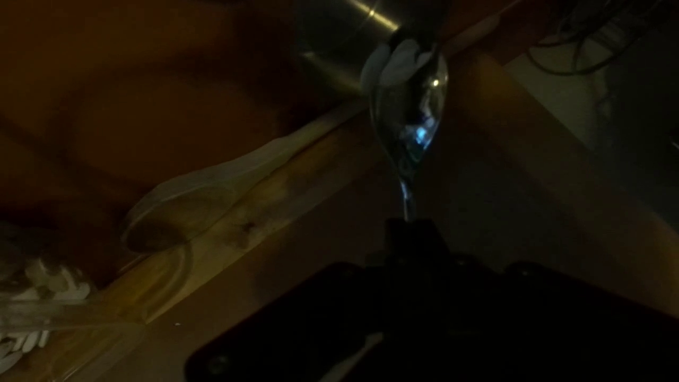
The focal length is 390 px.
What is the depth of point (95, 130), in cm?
18.2
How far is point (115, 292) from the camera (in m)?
0.28
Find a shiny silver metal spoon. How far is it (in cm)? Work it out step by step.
Location: (406, 104)
Opposite edges: (372, 123), (432, 139)
Apparent size = √((432 - 372)² + (139 - 123)²) = 62 px
True size ≈ 2.6 cm
Distance = focal length · true size / apparent size = 390 · 2.6 / 62 = 16.4 cm
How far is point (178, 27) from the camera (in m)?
0.17
